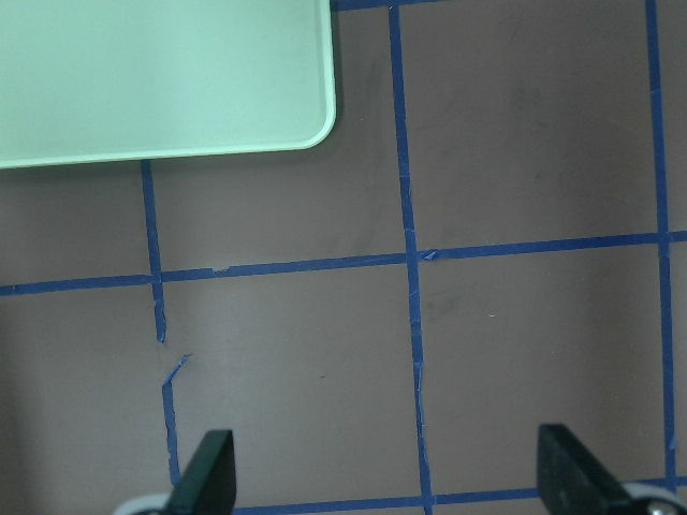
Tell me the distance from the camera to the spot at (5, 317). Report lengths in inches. approximately 19.0 in
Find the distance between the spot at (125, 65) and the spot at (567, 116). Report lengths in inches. approximately 16.2 in
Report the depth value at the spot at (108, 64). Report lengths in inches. approximately 18.2 in
